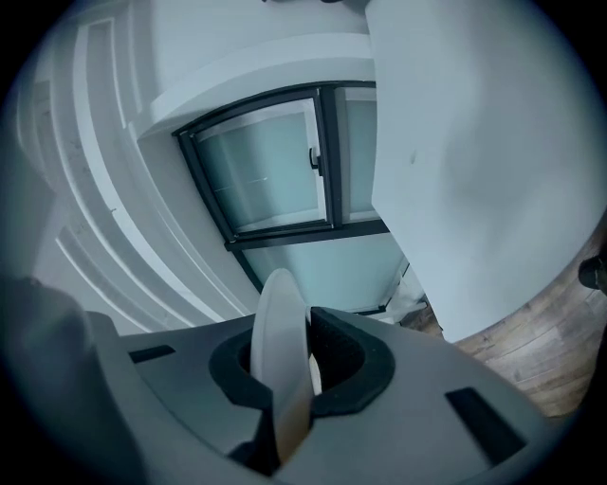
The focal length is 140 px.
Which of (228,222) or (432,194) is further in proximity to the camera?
(228,222)

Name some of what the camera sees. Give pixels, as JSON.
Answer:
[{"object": "table", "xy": [474, 170]}]

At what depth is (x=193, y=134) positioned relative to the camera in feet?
1.925

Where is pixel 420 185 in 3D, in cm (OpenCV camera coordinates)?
(28.3, -13.3, 28.4)

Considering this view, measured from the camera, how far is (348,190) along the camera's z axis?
0.896 m

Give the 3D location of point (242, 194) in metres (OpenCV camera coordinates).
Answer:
(-0.424, -0.302, 0.902)

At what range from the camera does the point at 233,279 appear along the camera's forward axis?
1152 millimetres

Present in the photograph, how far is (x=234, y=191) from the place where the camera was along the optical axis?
88.4 cm

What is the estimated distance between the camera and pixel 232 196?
90.5 centimetres

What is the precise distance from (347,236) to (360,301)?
134.3 cm

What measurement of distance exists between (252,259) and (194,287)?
55.5 cm

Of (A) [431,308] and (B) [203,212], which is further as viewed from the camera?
(A) [431,308]

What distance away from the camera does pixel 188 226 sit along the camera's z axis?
72.8 centimetres

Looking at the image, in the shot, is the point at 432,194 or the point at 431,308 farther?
the point at 431,308

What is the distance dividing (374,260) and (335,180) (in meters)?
0.905

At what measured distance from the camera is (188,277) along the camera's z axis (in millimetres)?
886

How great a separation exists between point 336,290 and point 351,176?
1298 millimetres

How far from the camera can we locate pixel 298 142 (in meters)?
0.714
